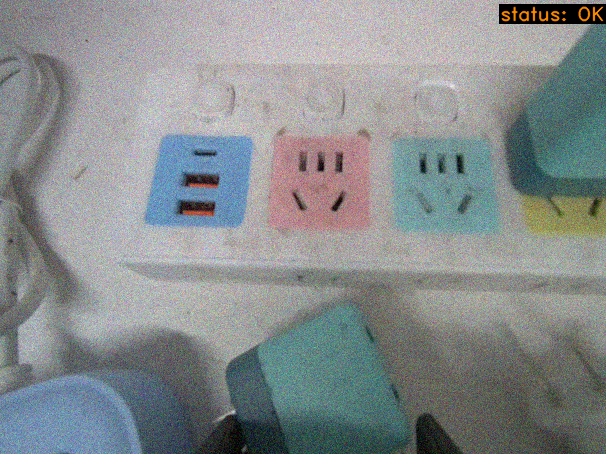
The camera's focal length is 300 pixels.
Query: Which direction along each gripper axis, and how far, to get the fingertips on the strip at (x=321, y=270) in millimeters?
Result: Left: 2 millimetres / up: 41 millimetres / forward: 24 millimetres
